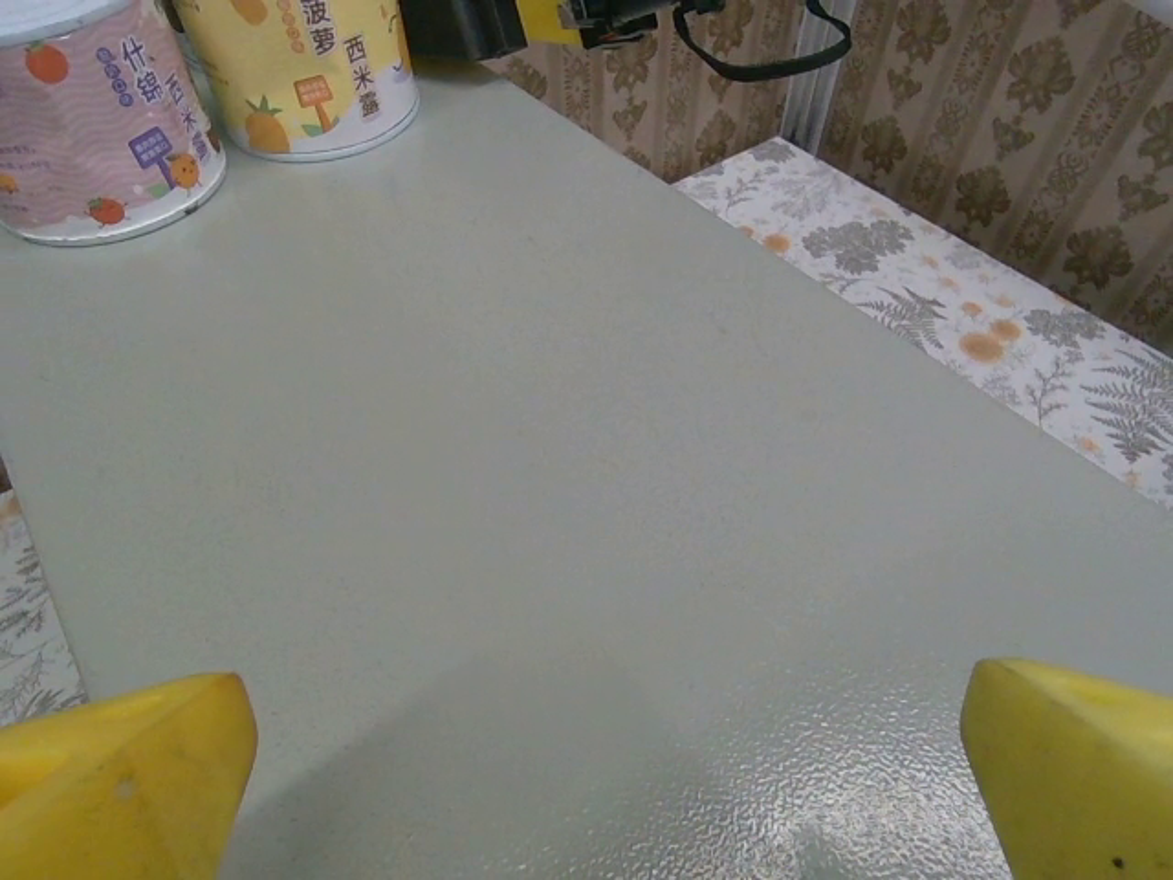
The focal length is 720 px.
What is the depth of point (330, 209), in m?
0.24
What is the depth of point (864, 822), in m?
0.12
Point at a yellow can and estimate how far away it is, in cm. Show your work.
Location: (312, 81)
Endpoints: (209, 80), (413, 80)
Apparent size = 413 - 209 = 204 px
True size: about 6.9 cm
Distance from the camera = focal length * true size / apparent size = 720 * 6.9 / 204 = 24.4 cm
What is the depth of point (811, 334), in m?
0.20
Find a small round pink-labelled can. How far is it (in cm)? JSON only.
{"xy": [112, 154], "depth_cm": 21.3}
